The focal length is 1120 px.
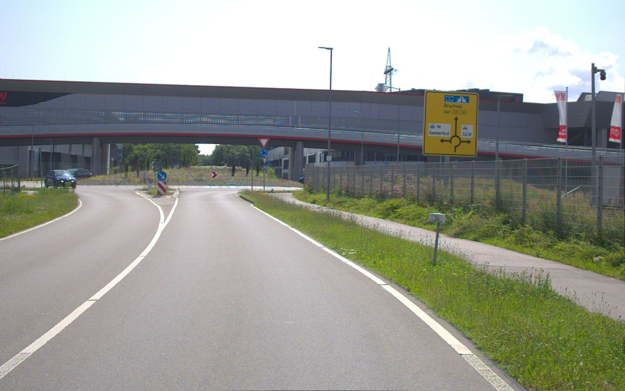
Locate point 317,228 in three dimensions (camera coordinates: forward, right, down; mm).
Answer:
(28760, 177, 947)

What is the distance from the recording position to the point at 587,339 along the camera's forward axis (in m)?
10.0

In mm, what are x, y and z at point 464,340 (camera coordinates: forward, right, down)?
(10184, 1408, 1355)

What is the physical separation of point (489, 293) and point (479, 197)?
19.9 meters

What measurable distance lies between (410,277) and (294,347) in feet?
18.9

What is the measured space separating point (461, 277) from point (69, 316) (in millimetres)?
5674

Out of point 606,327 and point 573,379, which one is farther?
point 606,327

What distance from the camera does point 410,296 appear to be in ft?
45.4

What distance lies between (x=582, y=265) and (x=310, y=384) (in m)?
13.6

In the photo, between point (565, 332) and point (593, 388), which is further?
point (565, 332)

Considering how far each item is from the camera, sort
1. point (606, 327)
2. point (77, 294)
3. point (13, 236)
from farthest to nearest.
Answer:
point (13, 236)
point (77, 294)
point (606, 327)

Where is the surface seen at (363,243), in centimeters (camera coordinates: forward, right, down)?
(2259, 108, 104)

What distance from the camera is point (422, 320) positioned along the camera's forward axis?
11.6 m

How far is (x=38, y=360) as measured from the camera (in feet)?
29.8

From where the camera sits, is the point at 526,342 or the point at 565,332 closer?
the point at 526,342

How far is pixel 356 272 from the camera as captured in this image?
17.1 meters

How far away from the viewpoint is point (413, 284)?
15.0 metres

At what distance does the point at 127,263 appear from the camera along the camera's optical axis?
18710 mm

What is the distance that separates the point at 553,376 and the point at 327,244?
15.7 metres

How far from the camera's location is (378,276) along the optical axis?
16419 millimetres

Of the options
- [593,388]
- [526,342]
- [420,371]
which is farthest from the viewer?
[526,342]

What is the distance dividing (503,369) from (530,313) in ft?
10.2

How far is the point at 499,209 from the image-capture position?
30.0m
